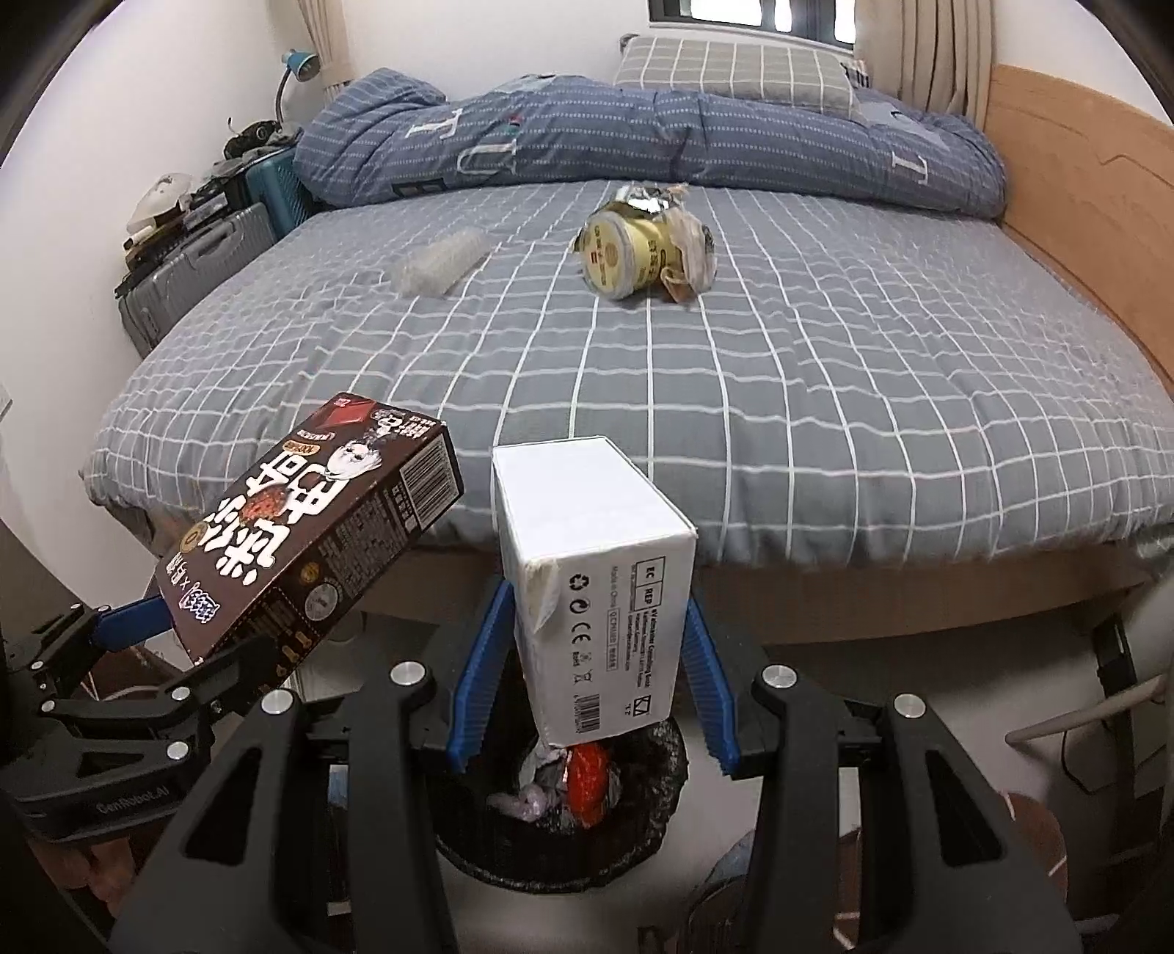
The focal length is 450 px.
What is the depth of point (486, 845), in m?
0.354
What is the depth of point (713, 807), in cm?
51.5
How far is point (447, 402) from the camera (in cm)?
31.3
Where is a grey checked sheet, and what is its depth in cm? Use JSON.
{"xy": [882, 385], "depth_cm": 30.9}
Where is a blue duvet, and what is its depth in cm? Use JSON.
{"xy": [389, 137], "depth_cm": 81.9}
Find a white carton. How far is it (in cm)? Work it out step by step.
Location: (596, 551)
Opposite edges: (515, 599), (692, 569)
Size in pixels = √((692 - 515)² + (599 - 569)²) = 180 px
Actual size ≈ 4.1 cm
Distance from the camera = focal length · actual size / size in pixels = 450 · 4.1 / 180 = 10.2 cm
